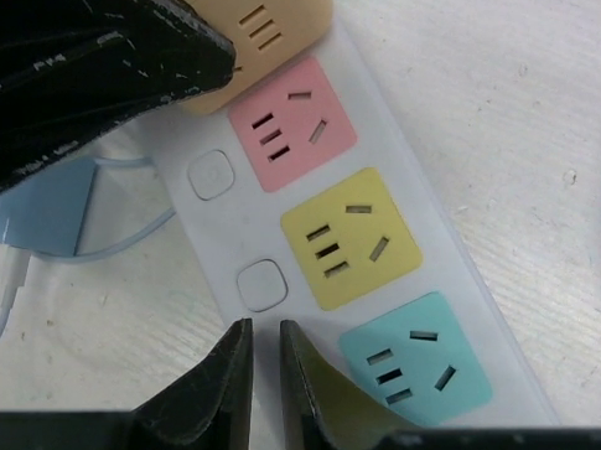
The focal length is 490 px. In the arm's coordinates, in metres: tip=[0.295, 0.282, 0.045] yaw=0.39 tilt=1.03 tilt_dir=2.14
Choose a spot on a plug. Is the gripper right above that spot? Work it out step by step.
Plug: at (273, 13)
Spot straight below the gripper: (269, 333)
Gap right in the image ≈ 0.010 m
Gap up in the image ≈ 0.085 m
Image right, in the arm's axes = (cos(yaw), sin(yaw)) = (cos(0.39), sin(0.39)) = (0.925, 0.380)
Image up, in the arm's axes = (-sin(yaw), cos(yaw)) = (-0.380, 0.925)
Move = gap right * image right + gap up * image up = 0.010 * (0.925, 0.380) + 0.085 * (-0.380, 0.925) = (-0.023, 0.082) m
Target = tip + move = (0.295, 0.282) + (-0.023, 0.082) = (0.272, 0.364) m
Distance to move = sqrt((-0.023)^2 + 0.082^2) = 0.085 m
Lined up (within 0.02 m)? 0.085 >= 0.02, so no
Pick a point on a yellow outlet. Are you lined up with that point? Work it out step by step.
Yellow outlet: at (350, 238)
Spot straight below the gripper: (269, 333)
Gap right in the image ≈ 0.026 m
Gap up in the image ≈ 0.027 m
Image right, in the arm's axes = (cos(yaw), sin(yaw)) = (cos(0.39), sin(0.39)) = (0.925, 0.380)
Image up, in the arm's axes = (-sin(yaw), cos(yaw)) = (-0.380, 0.925)
Move = gap right * image right + gap up * image up = 0.026 * (0.925, 0.380) + 0.027 * (-0.380, 0.925) = (0.014, 0.035) m
Target = tip + move = (0.295, 0.282) + (0.014, 0.035) = (0.309, 0.317) m
Distance to move = sqrt(0.014^2 + 0.035^2) = 0.038 m
Lined up (within 0.02 m)? 0.038 >= 0.02, so no
